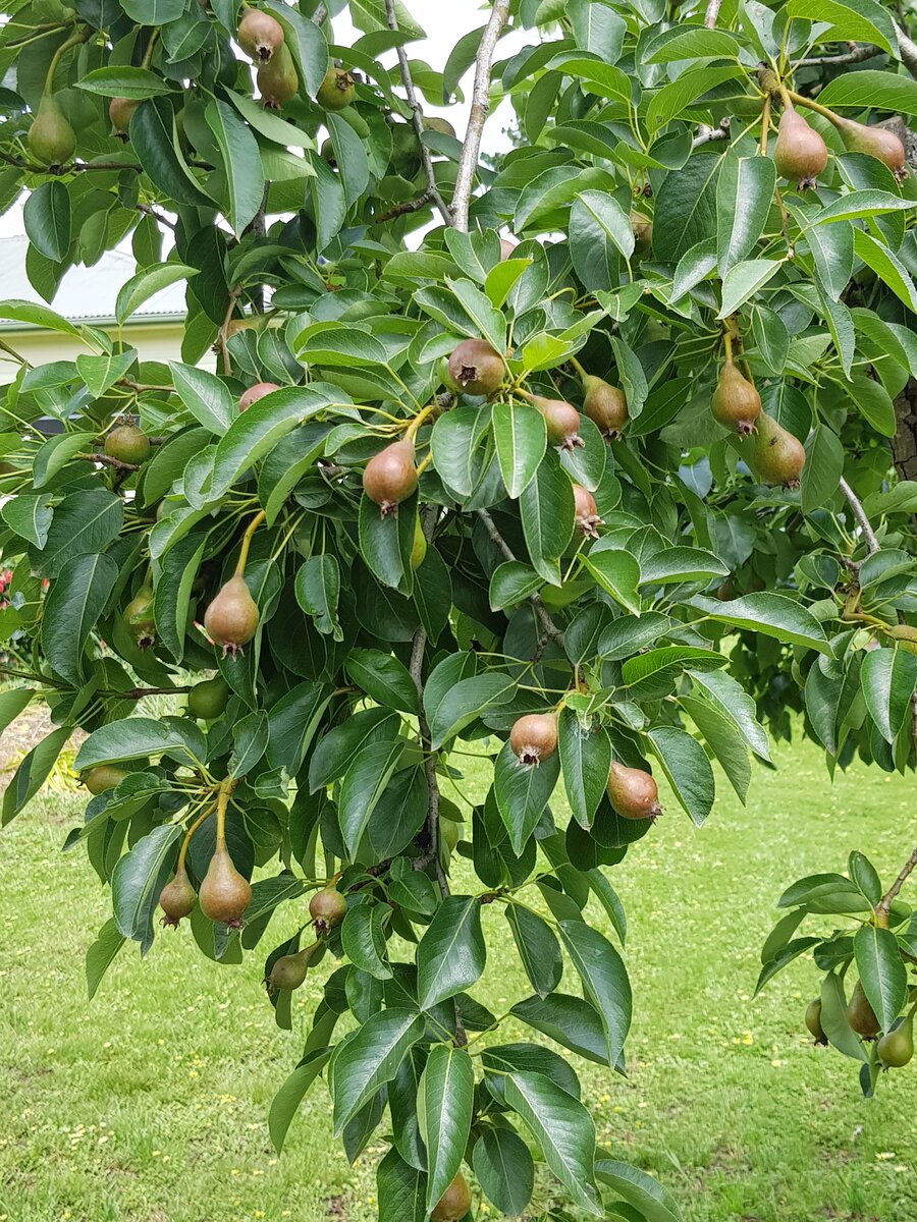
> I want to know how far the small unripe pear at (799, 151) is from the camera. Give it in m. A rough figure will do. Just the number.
0.82
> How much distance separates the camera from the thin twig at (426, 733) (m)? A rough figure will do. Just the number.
0.95
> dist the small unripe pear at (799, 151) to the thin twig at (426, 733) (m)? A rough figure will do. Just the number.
0.36
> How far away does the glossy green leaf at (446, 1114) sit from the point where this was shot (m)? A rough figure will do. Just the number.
0.82
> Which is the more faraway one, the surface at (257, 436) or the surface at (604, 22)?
surface at (604, 22)
